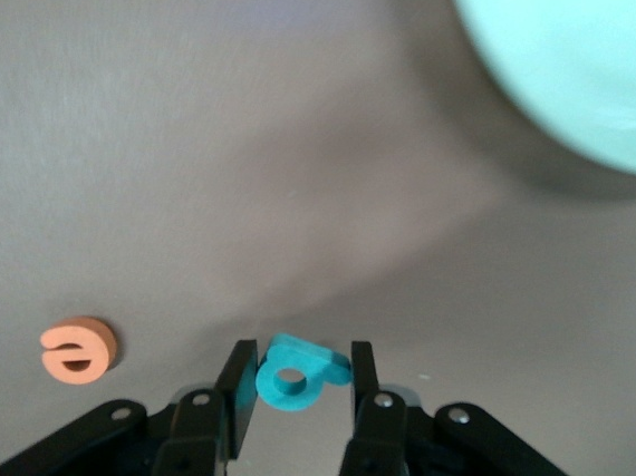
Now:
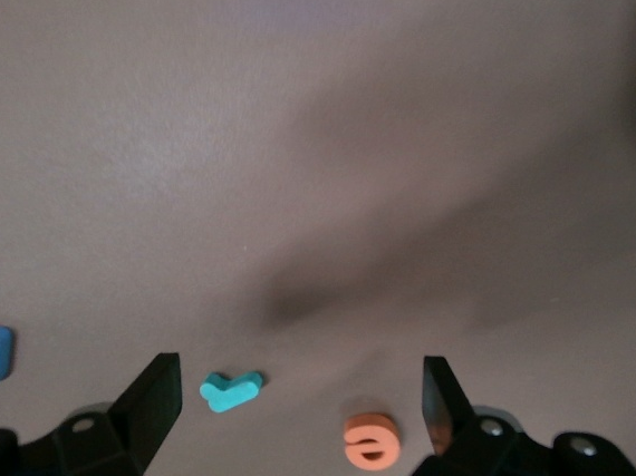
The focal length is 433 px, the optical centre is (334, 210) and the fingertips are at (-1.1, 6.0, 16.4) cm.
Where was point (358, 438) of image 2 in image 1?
[59, 342]
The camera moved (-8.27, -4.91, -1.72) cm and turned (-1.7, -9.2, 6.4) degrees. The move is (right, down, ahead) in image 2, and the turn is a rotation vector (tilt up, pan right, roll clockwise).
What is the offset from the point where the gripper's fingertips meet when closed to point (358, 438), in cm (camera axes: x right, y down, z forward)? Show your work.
In image 1: (59, 342)
Lens distortion: small
Without the rotation = (59, 342) rotated by (1.7, 9.2, -6.4) degrees = (164, 342)
Disparity in x = 164 − 358 = -194 px
Pixels from centre = 164 − 334 = -170 px
Depth = (focal length × move right − pixels from centre × move ahead) / disparity = (433 × (-8.27) − (-170) × (-1.72)) / (-194) = (-3580.91 − 292.4) / (-194) = -3873.31 / (-194) = 20.0 cm
Right of the camera = (x − centre x) × depth / focal length = (358 − 334) × 20.0 / 433 = 1.1 cm
Down from the camera = (y − centre y) × depth / focal length = (438 − 210) × 20.0 / 433 = 10.5 cm
Offset = (right, down, depth) − fingertips = (1.1, 10.5, 20.0) − (-1.1, 6.0, 16.4) = (2.2, 4.5, 3.6) cm
Between the fingers? no
